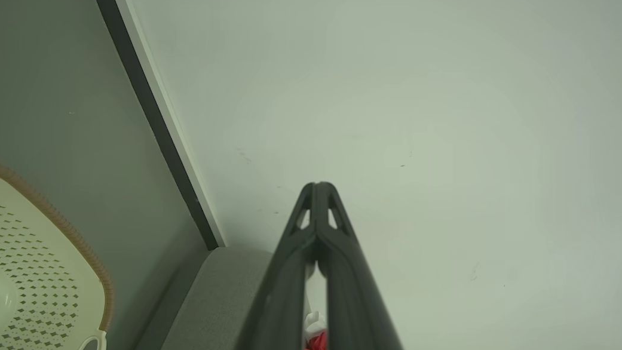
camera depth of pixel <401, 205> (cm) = 76.2
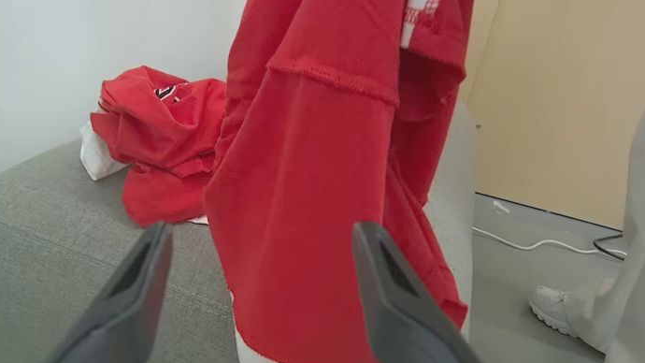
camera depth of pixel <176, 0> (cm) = 91.8
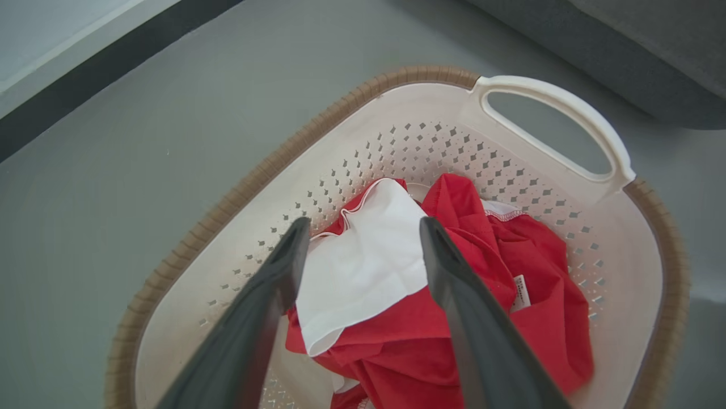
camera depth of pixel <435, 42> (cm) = 40.6
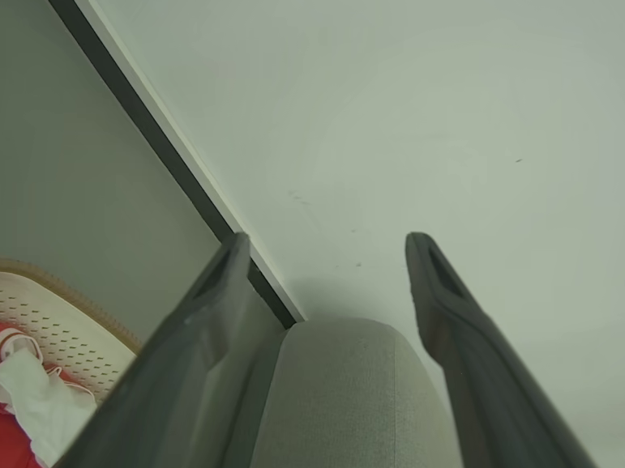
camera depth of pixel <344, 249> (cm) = 79.7
